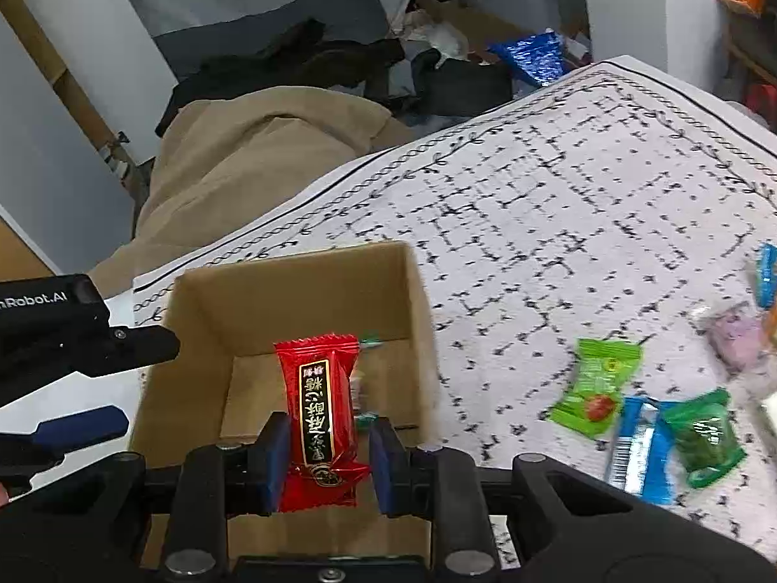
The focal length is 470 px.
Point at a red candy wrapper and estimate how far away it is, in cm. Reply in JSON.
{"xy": [326, 473], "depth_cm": 12.9}
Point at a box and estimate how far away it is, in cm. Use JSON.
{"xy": [227, 314], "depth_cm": 32.1}
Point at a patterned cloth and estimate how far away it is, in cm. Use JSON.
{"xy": [616, 200], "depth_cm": 34.1}
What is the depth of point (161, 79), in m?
1.495
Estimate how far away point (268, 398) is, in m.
0.330
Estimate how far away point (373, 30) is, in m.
1.586
